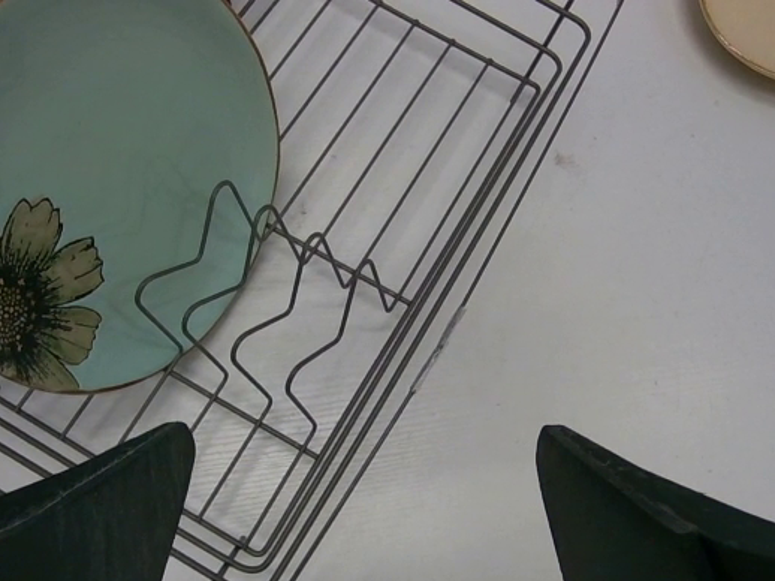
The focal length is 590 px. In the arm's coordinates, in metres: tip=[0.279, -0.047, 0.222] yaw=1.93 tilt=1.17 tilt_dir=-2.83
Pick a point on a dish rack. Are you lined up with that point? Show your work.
Dish rack: at (424, 108)
Spot straight below the gripper: (339, 496)
Error right in the image ≈ 0.053 m
Error up in the image ≈ 0.270 m
Image right, in the arm's axes = (cos(yaw), sin(yaw)) = (cos(1.93), sin(1.93)) = (-0.352, 0.936)
Image up, in the arm's axes = (-sin(yaw), cos(yaw)) = (-0.936, -0.352)
Move = error right · image right + error up · image up = 0.053 · (-0.352, 0.936) + 0.270 · (-0.936, -0.352) = (-0.271, -0.045) m
Goal = tip + move = (0.279, -0.047) + (-0.271, -0.045) = (0.008, -0.092) m
Distance to move = √((-0.271)² + (-0.045)²) = 0.275 m
Lined up (within 0.02 m)? 0.275 ≥ 0.02, so no
